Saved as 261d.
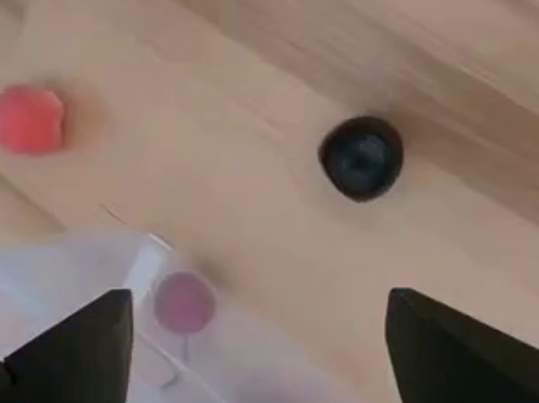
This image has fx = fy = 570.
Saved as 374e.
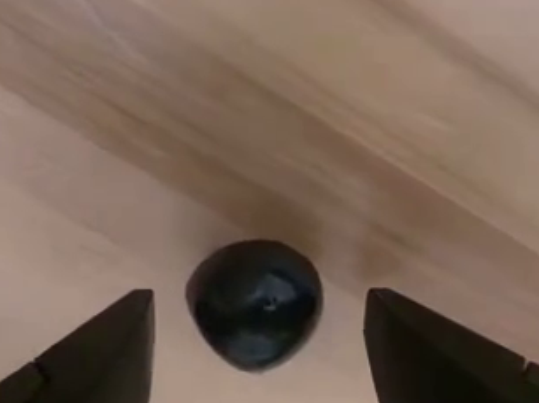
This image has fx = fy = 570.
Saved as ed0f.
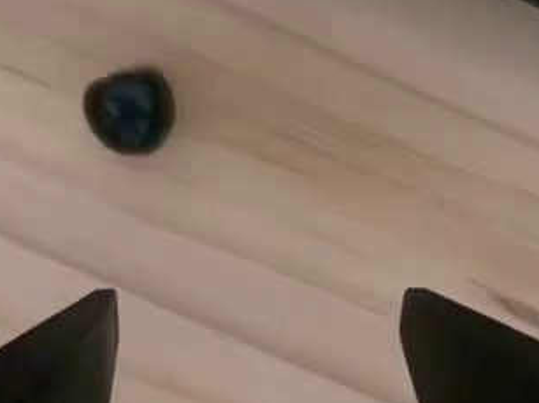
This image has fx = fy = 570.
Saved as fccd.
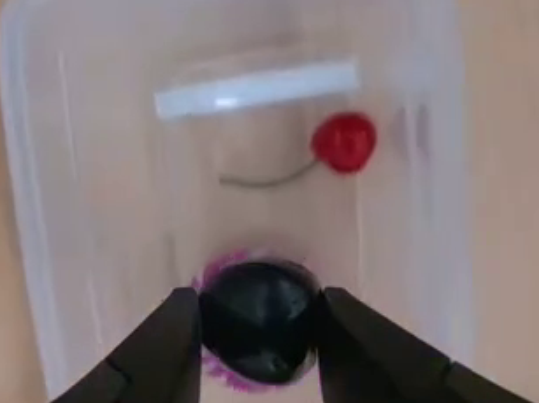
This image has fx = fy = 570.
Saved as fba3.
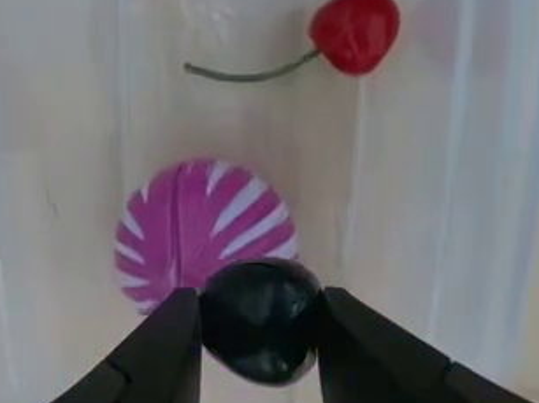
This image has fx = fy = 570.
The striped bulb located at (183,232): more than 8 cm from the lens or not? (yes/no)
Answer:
Yes
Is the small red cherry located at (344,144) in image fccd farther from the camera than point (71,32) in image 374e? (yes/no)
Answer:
Yes
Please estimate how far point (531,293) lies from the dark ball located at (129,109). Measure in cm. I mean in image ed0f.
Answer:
About 14.7 cm
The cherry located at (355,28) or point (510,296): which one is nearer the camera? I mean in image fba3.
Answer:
The cherry located at (355,28)
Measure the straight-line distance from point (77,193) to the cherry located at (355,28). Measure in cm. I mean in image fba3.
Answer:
About 10.8 cm
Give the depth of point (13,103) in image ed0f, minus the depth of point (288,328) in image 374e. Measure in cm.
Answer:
6.9 cm
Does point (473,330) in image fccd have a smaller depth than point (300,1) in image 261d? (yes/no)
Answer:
No
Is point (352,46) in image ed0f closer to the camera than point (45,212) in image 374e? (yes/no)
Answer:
No
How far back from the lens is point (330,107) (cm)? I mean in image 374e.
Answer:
About 10.9 cm
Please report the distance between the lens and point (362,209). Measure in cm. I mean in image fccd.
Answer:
About 23.7 cm
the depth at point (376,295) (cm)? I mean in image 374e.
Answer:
About 10.7 cm
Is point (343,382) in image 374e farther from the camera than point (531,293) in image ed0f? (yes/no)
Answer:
No
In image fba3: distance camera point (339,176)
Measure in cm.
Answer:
About 18.9 cm
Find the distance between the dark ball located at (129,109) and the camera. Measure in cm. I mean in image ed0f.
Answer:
About 16.4 cm
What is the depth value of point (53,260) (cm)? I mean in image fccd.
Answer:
About 25.5 cm
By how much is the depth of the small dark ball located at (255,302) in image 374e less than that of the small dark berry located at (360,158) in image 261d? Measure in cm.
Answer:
7.0 cm
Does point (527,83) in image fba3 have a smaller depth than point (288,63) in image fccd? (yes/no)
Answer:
Yes
